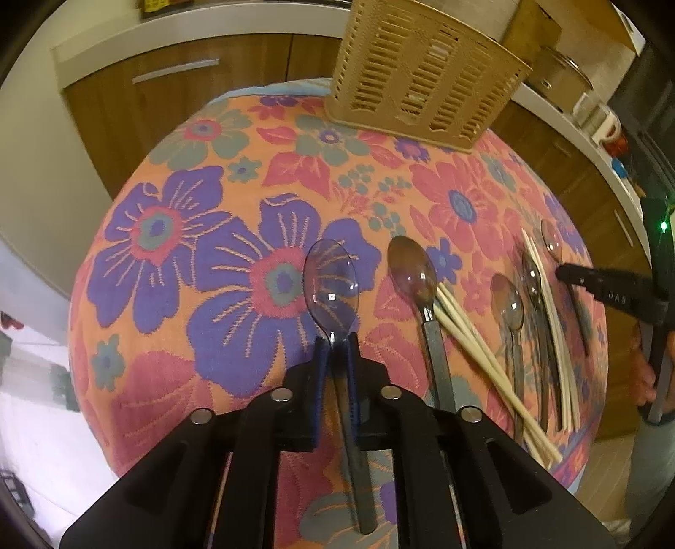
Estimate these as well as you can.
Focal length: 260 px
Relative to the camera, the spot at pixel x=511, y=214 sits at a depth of 23.5 centimeters.
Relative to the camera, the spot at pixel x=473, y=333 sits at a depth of 15.5 centimeters.
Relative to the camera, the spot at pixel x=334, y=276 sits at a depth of 15.2 centimeters.
